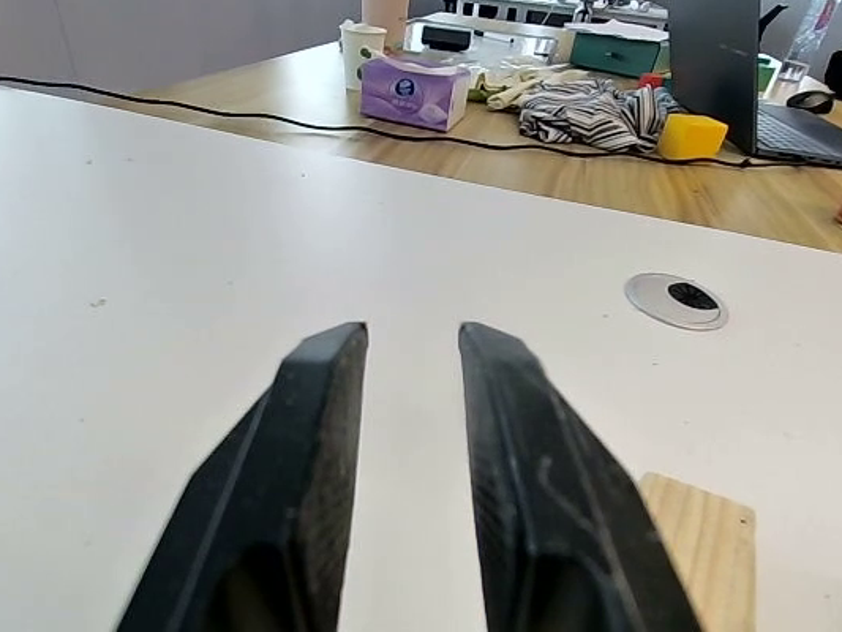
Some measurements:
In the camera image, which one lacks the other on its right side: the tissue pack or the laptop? the laptop
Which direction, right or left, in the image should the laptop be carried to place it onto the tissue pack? left
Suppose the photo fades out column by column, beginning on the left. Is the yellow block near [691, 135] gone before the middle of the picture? no
